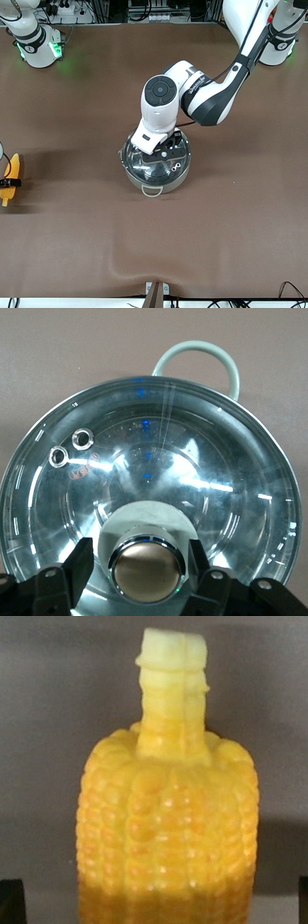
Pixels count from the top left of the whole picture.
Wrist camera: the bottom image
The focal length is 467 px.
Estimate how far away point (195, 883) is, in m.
0.116
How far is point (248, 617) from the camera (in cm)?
14.0
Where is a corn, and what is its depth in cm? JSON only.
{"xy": [166, 845], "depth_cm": 11.5}
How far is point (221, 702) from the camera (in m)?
0.148
